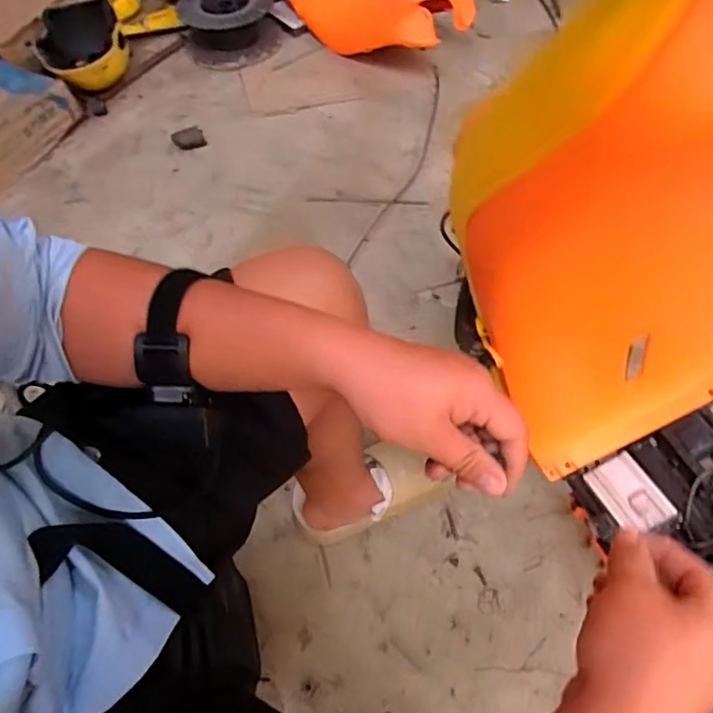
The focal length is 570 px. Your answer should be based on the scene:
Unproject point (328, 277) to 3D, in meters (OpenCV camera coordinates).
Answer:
(-0.026, -0.073, 0.536)

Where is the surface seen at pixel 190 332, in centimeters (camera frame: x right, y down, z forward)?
(-10.9, -1.6, 37.7)

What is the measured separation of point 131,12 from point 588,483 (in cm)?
179.0

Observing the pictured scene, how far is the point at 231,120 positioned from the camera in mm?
1487

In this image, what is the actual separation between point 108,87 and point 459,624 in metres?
1.513

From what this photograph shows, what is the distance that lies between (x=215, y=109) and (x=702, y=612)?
1.527 metres

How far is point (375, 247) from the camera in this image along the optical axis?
1.244m

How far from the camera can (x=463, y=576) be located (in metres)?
0.895

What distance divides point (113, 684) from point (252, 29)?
167.8 centimetres

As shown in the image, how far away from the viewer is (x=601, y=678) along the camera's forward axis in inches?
10.98

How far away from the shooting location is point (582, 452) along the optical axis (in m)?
0.749

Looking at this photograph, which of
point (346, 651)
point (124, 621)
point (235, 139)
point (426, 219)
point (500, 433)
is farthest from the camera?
point (235, 139)

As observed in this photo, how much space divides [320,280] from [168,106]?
48.06 inches

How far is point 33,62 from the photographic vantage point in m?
1.499

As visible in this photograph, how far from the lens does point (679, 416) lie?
0.749m

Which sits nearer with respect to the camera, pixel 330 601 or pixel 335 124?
pixel 330 601

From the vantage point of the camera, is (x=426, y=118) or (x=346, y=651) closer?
(x=346, y=651)

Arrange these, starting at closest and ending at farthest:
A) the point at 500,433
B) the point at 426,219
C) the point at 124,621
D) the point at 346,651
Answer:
1. the point at 500,433
2. the point at 124,621
3. the point at 346,651
4. the point at 426,219

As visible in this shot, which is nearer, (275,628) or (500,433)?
(500,433)

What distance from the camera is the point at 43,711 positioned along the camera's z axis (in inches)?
14.05

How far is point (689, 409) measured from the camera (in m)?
0.735

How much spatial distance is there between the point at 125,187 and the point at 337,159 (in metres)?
0.509

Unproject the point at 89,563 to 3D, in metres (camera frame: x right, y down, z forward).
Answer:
(-0.202, 0.156, 0.431)
